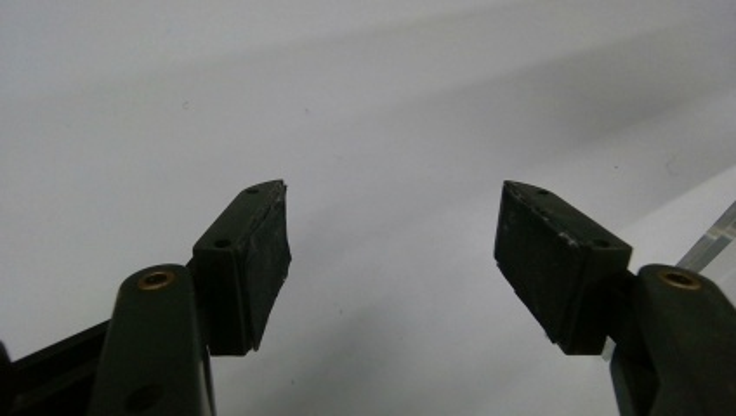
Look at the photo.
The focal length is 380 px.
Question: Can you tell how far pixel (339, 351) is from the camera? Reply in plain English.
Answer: 12.5 centimetres from the camera.

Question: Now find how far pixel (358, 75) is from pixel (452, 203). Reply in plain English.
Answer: Looks like 9.9 centimetres.

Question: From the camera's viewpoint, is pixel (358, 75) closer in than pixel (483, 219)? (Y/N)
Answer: N.

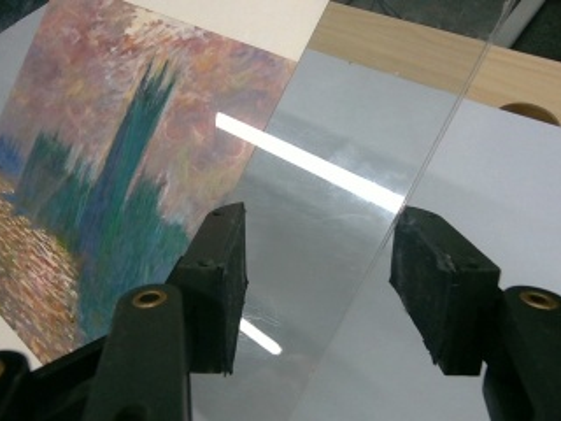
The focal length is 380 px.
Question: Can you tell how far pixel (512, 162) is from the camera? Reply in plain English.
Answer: 25.6 centimetres from the camera.

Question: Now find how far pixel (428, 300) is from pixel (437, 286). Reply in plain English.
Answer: Looks like 0.6 centimetres.

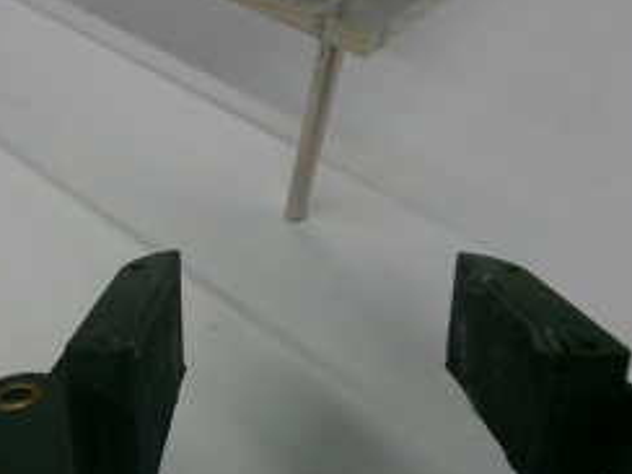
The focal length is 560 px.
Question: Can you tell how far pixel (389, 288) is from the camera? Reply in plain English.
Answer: 15.3 centimetres from the camera.

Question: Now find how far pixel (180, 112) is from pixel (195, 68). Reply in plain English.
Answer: Looks like 2.3 centimetres.

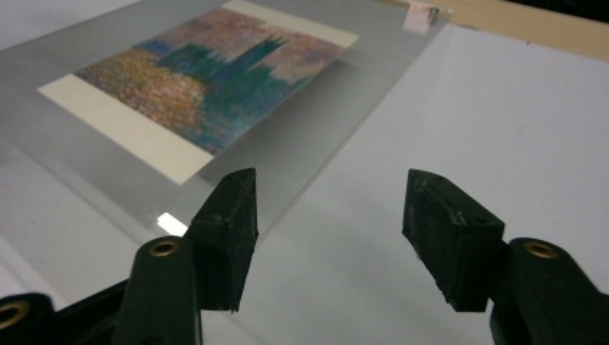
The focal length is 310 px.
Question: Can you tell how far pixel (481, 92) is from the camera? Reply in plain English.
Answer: 23.7 centimetres from the camera.

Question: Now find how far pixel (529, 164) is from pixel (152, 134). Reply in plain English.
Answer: Looks like 23.1 centimetres.

